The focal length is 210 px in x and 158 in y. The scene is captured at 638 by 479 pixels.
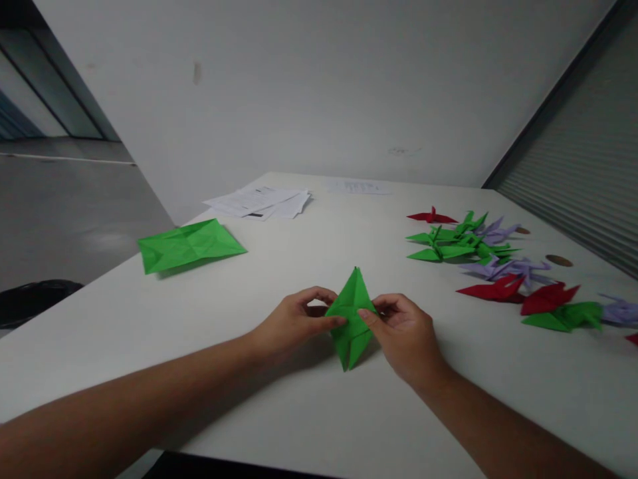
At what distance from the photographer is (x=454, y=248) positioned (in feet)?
1.647

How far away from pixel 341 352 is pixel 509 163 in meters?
1.303

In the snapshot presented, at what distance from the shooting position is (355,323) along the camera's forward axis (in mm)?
293

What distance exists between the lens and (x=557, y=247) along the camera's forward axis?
580mm

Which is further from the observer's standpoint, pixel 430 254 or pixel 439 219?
pixel 439 219

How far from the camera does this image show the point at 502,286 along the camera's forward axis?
39.6cm

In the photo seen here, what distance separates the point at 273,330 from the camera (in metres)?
0.258

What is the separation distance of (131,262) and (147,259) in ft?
0.083

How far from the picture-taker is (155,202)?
4.559 feet

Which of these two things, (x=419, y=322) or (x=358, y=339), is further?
(x=358, y=339)

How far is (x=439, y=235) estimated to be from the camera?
1.867 ft

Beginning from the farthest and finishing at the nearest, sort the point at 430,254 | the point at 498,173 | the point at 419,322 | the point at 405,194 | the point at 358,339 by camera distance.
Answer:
the point at 498,173 > the point at 405,194 > the point at 430,254 > the point at 358,339 > the point at 419,322

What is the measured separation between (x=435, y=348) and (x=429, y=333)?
23 millimetres

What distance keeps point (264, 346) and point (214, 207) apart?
60.5 cm

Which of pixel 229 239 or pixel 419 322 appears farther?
pixel 229 239

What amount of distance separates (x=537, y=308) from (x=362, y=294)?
1.181ft

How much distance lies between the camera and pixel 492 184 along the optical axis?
1035 mm

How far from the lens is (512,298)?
39.7 centimetres

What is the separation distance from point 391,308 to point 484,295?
236mm

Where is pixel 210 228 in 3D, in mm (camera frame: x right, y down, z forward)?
(-292, -38, 583)

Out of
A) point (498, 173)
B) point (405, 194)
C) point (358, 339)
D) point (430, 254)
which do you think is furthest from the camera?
point (498, 173)

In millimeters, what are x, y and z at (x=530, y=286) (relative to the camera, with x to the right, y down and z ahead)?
(451, 132, 426)

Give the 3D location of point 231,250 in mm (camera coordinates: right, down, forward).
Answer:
(-210, 35, 516)
